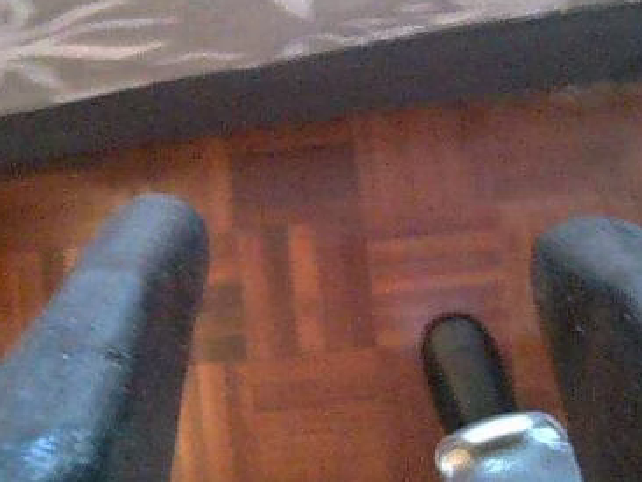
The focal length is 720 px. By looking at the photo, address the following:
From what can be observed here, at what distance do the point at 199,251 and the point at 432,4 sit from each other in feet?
1.046

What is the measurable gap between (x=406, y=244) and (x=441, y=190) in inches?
2.56

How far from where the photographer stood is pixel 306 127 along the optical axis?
28.27 inches

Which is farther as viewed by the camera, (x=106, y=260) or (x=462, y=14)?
(x=462, y=14)

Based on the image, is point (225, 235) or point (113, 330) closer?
point (113, 330)

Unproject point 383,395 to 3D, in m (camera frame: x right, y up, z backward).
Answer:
(0.061, -0.153, -0.715)

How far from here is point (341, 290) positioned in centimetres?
71.7

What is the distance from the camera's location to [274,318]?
2.363 ft

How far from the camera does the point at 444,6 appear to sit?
0.383 m

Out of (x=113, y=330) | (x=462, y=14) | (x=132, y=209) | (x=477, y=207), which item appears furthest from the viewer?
(x=477, y=207)

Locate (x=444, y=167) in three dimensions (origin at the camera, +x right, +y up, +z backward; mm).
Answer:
(123, 74, -711)

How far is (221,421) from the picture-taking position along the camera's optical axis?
723 millimetres

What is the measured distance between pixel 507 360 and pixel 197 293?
65.1 centimetres

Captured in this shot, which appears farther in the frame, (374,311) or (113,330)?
(374,311)

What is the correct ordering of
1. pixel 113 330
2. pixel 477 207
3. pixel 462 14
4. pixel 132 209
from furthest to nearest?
pixel 477 207
pixel 462 14
pixel 132 209
pixel 113 330

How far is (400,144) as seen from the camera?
71.4 centimetres

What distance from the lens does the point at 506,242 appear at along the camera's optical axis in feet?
2.321

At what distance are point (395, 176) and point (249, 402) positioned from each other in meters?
0.271

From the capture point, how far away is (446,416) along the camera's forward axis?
0.643 meters

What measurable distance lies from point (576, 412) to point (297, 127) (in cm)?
64.3

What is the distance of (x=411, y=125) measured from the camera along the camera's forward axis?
0.713 metres

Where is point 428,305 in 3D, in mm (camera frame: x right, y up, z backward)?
(106, -64, -712)

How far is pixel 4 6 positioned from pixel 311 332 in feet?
1.509
